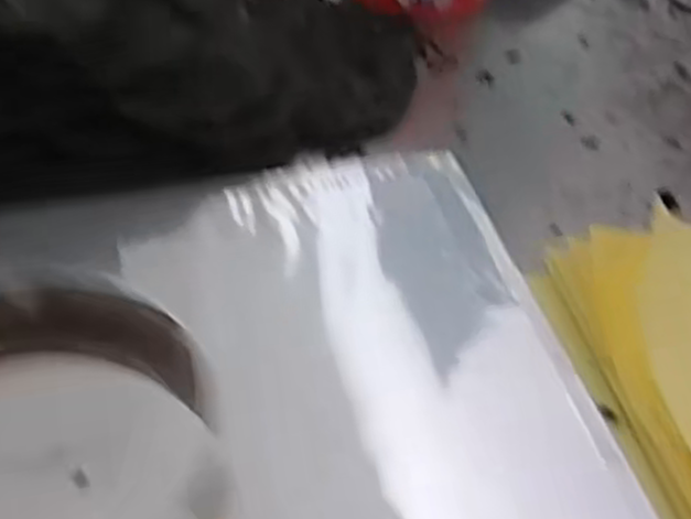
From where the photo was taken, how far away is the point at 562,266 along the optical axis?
0.676m

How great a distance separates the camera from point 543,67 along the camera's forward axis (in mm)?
881

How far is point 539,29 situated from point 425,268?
1.275 ft

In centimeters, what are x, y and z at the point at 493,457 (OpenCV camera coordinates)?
(9.8, 13.4, 62.6)

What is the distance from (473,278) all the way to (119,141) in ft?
0.965

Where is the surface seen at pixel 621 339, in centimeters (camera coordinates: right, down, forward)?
(19.1, 5.4, 64.5)

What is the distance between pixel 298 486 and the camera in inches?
25.13

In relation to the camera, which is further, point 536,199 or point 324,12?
point 324,12

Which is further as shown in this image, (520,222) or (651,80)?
(651,80)

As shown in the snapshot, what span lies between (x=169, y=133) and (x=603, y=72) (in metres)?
0.476

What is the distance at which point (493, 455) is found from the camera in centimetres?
62.6

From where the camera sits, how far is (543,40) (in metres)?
0.910

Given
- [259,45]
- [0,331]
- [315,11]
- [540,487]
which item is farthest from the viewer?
[315,11]

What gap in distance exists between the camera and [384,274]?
671 millimetres

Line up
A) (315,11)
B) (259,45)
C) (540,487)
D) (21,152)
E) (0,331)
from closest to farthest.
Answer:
(0,331), (540,487), (21,152), (259,45), (315,11)

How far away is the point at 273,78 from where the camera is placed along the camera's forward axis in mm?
718

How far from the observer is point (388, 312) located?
663 millimetres

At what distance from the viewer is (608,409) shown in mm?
643

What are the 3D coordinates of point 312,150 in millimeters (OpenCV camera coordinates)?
(-31, -99, 763)

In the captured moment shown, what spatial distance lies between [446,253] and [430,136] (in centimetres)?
16.1

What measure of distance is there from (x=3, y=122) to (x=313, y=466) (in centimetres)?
34.5

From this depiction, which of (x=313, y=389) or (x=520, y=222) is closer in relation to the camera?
(x=313, y=389)

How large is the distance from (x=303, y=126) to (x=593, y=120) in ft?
0.941
